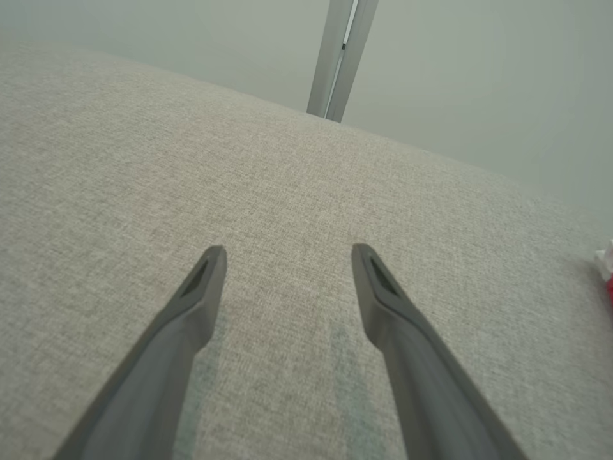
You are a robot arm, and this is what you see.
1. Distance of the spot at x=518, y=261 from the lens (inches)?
8
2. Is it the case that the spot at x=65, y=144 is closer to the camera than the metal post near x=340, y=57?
yes
